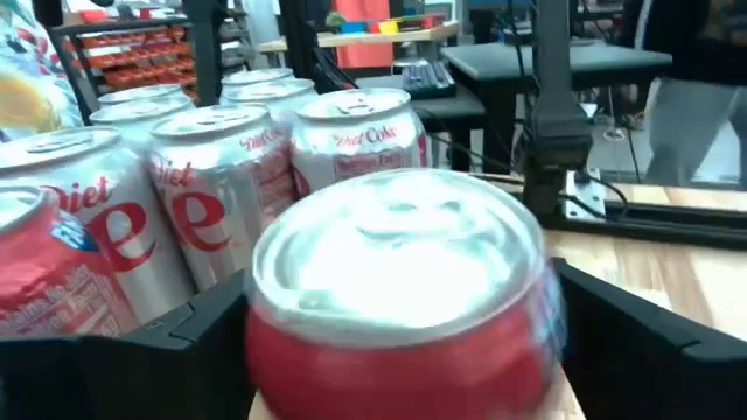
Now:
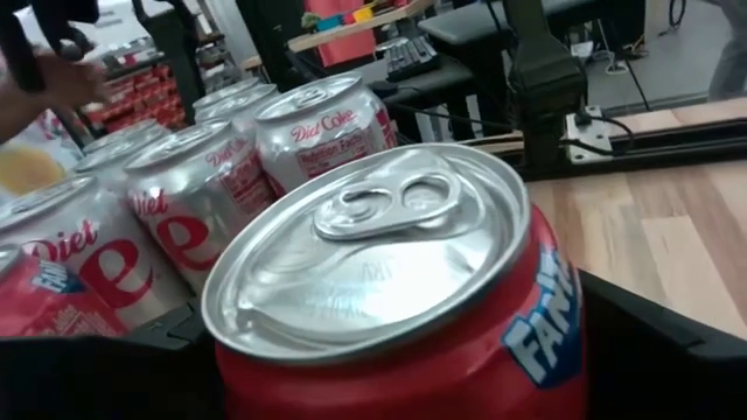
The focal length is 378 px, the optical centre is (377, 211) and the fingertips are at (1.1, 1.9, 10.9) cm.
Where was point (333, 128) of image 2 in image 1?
[375, 142]
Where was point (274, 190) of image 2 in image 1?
[298, 187]
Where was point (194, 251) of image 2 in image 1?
[204, 230]
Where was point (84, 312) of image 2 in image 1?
[95, 273]
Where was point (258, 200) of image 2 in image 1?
[281, 192]
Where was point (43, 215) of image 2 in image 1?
[61, 162]
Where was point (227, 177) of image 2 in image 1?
[256, 165]
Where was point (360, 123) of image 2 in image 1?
[401, 142]
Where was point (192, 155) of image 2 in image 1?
[226, 135]
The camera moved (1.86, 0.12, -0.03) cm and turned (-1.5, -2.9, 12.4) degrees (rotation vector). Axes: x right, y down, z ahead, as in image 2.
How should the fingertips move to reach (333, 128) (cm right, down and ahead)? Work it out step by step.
Match in image 1: (375, 142)
Lens distortion: small
Without the rotation = (375, 142) rotated by (1.5, 2.9, -12.4) degrees = (378, 132)
Shift in x = 378 - 333 = 45 px
Pixels from centre = 378 - 377 = 1 px
Depth = (focal length * move right - pixels from centre * move ahead) / shift = (378 * 1.86 - 1 * (-0.03)) / 45 = (703.08 - (-0.03)) / 45 = 703.11 / 45 = 15.6 cm
Right of the camera = (x - centre x) * depth / focal length = (333 - 377) * 15.6 / 378 = -1.8 cm
Down from the camera = (y - centre y) * depth / focal length = (128 - 211) * 15.6 / 378 = -3.4 cm
From the fingertips = (right, down, depth) - fingertips = (-1.8, -3.4, 15.6) - (1.1, 1.9, 10.9) = (-2.9, -5.3, 4.7) cm
Between the fingers? no
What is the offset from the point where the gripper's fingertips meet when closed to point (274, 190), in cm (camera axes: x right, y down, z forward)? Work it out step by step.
Match in image 1: (298, 187)
Lens distortion: small
Without the rotation = (298, 187) rotated by (1.5, 2.9, -12.4) degrees = (313, 193)
Shift in x = 313 - 274 = 39 px
Pixels from centre = 313 - 377 = -64 px
Depth = (focal length * move right - pixels from centre * move ahead) / shift = (378 * 1.86 - (-64) * (-0.03)) / 39 = (703.08 - 1.92) / 39 = 701.16 / 39 = 18.0 cm
Right of the camera = (x - centre x) * depth / focal length = (274 - 377) * 18.0 / 378 = -4.9 cm
Down from the camera = (y - centre y) * depth / focal length = (190 - 211) * 18.0 / 378 = -1.0 cm
From the fingertips = (right, down, depth) - fingertips = (-4.9, -1.0, 18.0) - (1.1, 1.9, 10.9) = (-6.0, -2.9, 7.1) cm
Between the fingers? no
